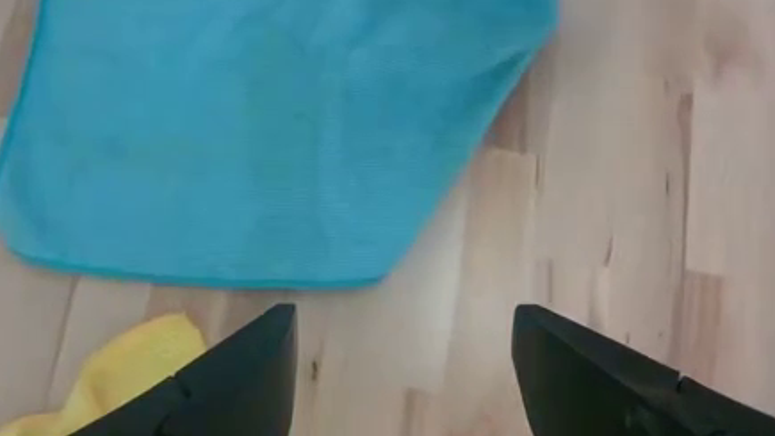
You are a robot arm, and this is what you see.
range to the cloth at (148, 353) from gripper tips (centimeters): 25.2
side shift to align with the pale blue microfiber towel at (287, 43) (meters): left: 0.052
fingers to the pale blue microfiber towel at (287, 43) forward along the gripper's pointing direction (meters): 0.284
